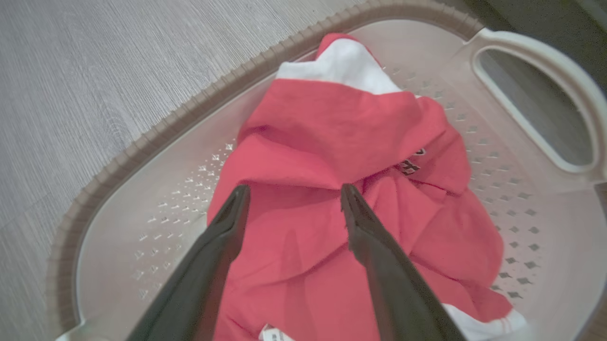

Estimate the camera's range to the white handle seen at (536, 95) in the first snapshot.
13.3 cm
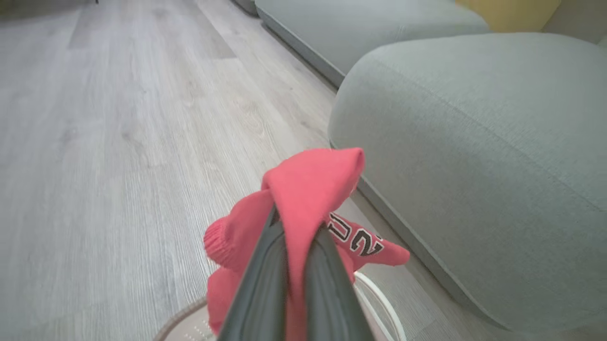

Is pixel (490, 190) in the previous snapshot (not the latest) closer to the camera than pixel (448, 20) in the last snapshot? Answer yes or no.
Yes
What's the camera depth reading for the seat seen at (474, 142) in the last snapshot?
32.8 cm
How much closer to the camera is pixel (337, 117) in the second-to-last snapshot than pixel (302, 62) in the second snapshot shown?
107.2 cm
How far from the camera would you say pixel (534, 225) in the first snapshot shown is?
16.1 cm
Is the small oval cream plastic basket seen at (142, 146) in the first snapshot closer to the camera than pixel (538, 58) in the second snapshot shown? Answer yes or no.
Yes
